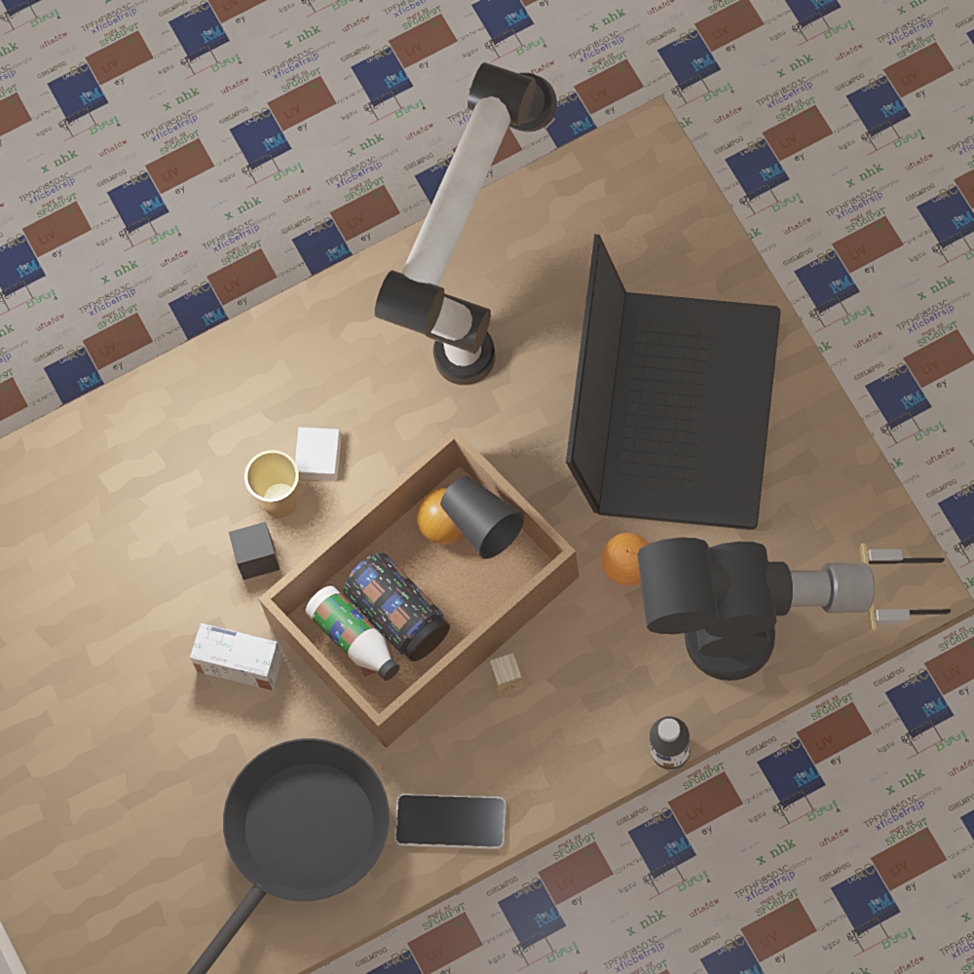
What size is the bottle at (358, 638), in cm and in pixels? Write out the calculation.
Physical size ≈ 16.7 cm
Endpoints: (315, 595), (394, 674)
Size in pixels = √((394 − 315)² + (674 − 595)²) = 112 px
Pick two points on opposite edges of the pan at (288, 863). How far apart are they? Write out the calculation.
Physical size ≈ 19.2 cm
Endpoints: (228, 850), (359, 879)
Size in pixels = √((359 − 228)² + (879 − 850)²) = 134 px
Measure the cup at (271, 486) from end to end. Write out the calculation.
Physical size ≈ 9.6 cm
Endpoints: (270, 451), (273, 515)
Size in pixels = √((273 − 270)² + (515 − 451)²) = 64 px
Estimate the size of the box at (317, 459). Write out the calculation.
Physical size ≈ 7.7 cm
Endpoints: (316, 479), (319, 428)
Size in pixels = √((319 − 316)² + (479 − 428)²) = 51 px
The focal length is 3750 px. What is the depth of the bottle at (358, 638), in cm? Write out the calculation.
Distance = focal length × physical size ÷ size in pixels = 3750 × 16.7 ÷ 112 = 559.2 cm
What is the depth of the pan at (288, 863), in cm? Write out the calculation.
Distance = focal length × physical size ÷ size in pixels = 3750 × 19.2 ÷ 134 = 537.3 cm
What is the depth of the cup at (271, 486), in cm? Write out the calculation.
Distance = focal length × physical size ÷ size in pixels = 3750 × 9.6 ÷ 64 = 562.5 cm
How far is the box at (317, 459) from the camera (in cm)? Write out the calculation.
Distance = focal length × physical size ÷ size in pixels = 3750 × 7.7 ÷ 51 = 566.2 cm
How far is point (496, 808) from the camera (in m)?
5.374
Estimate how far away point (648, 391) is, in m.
5.565
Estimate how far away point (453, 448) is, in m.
5.477
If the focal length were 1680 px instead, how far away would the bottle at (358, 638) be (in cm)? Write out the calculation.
Distance = focal length × physical size ÷ size in pixels = 1680 × 16.7 ÷ 112 = 250.5 cm
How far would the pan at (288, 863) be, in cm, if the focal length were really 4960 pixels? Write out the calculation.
Distance = focal length × physical size ÷ size in pixels = 4960 × 19.2 ÷ 134 = 710.7 cm
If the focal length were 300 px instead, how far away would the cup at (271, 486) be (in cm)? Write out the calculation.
Distance = focal length × physical size ÷ size in pixels = 300 × 9.6 ÷ 64 = 45.0 cm
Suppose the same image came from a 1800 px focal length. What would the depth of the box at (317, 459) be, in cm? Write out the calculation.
Distance = focal length × physical size ÷ size in pixels = 1800 × 7.7 ÷ 51 = 271.8 cm
